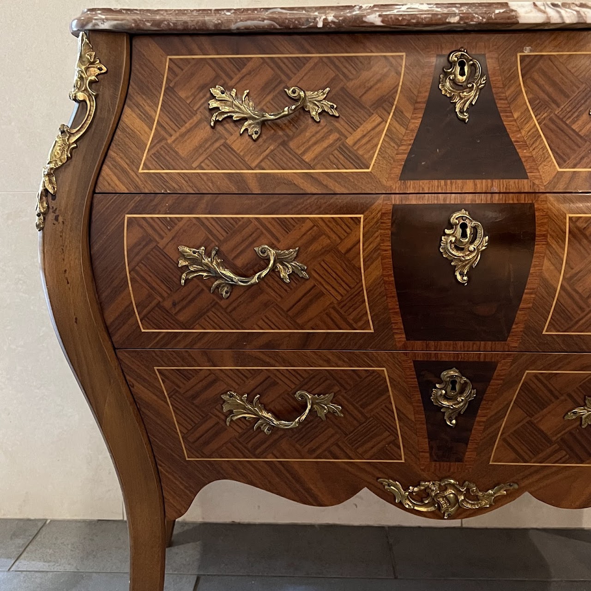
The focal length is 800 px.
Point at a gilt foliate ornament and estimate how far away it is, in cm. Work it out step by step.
Location: (65, 132)
Edges: (37, 229), (85, 34)
Span in pixels = √((85 - 37)² + (229 - 34)²) = 201 px
True span ≈ 28.0 cm
Depth = focal length · true span / span in pixels = 800 · 28.0 / 201 = 111.4 cm
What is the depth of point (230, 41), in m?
1.100
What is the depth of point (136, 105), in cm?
111.5
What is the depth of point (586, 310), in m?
1.113
